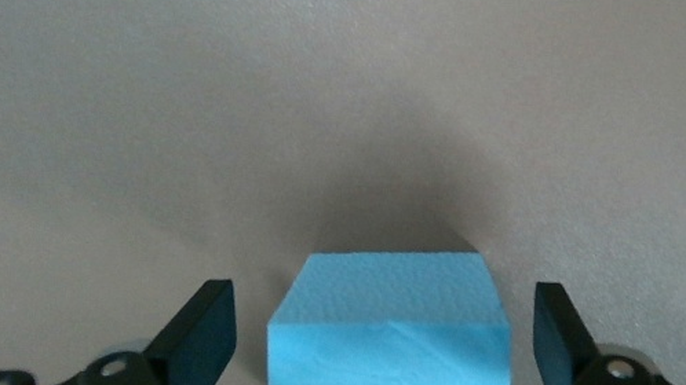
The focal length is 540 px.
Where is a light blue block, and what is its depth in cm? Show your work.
Location: (390, 345)
Edges: (269, 347), (508, 347)
Span in pixels = 508 - 269 = 239 px
Physical span: about 5.8 cm
Depth = focal length * physical span / span in pixels = 540 * 5.8 / 239 = 13.1 cm
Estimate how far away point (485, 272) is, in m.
0.17
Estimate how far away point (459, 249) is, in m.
0.19
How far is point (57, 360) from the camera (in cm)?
18.6
